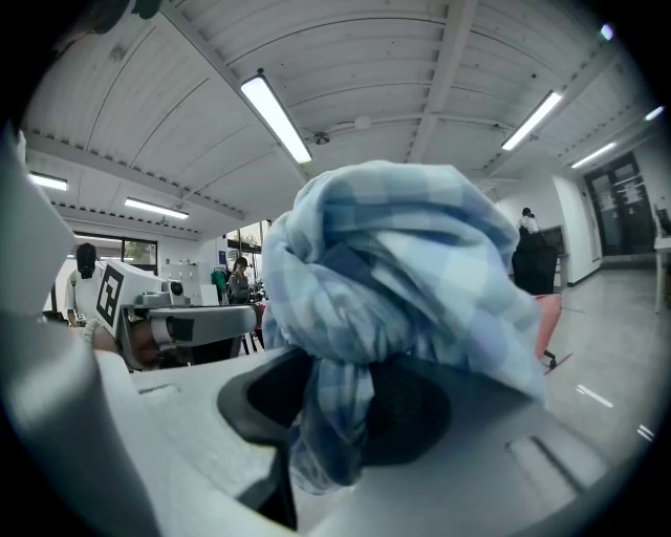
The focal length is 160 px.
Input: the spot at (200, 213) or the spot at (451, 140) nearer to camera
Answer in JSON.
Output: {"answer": "spot at (451, 140)"}
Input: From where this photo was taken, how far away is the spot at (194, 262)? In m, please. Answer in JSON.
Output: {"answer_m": 3.53}
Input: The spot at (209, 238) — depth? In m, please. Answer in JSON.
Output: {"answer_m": 3.77}
